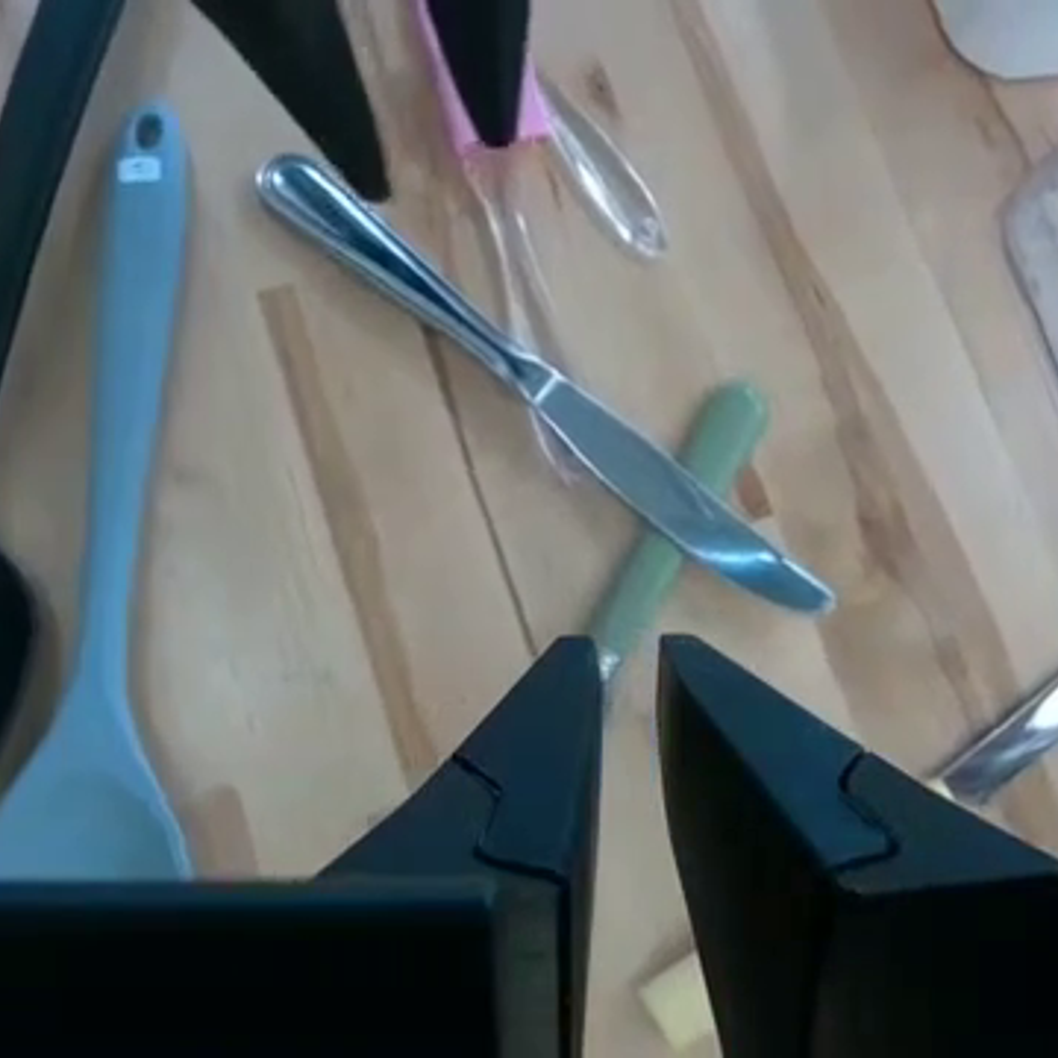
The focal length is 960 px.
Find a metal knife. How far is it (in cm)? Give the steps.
Position in the image: (310, 201)
Edges: (268, 166), (805, 610)
Size in the image = √((805 − 268)² + (610 − 166)²) = 697 px
True size ≈ 21.2 cm
Distance from the camera = focal length × true size / size in the image = 960 × 21.2 / 697 = 29.2 cm
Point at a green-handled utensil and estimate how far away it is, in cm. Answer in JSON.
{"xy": [736, 415], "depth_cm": 30.1}
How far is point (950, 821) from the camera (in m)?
0.065
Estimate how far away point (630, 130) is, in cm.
32.0
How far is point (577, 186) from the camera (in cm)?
31.2
